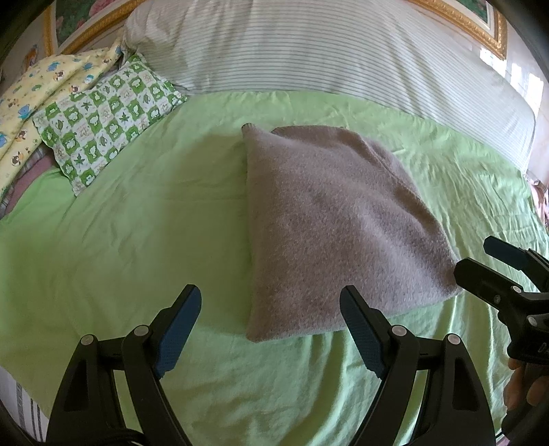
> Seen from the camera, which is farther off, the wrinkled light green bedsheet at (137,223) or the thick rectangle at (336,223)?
The wrinkled light green bedsheet.
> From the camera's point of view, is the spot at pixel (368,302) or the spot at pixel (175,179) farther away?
The spot at pixel (175,179).
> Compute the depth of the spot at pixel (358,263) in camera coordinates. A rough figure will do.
171 mm.
